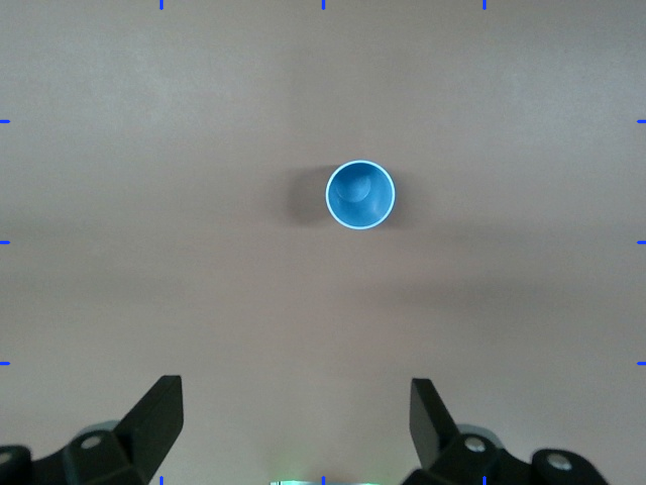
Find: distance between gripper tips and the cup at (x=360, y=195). 40.0 centimeters.
